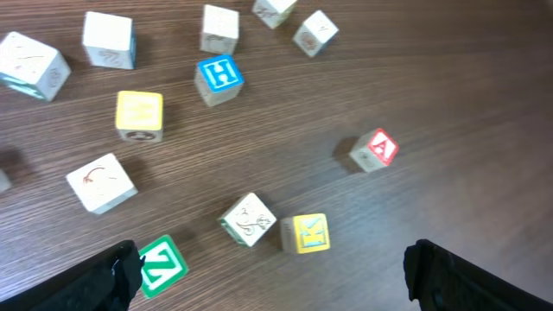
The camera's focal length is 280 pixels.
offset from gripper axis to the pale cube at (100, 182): left 0.12 metres / down 0.03 metres
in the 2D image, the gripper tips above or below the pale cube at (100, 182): below
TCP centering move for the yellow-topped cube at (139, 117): left 0.10 metres / up 0.01 metres
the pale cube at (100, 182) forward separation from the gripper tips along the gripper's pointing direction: 0.09 metres
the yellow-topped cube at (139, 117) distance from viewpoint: 0.21 metres
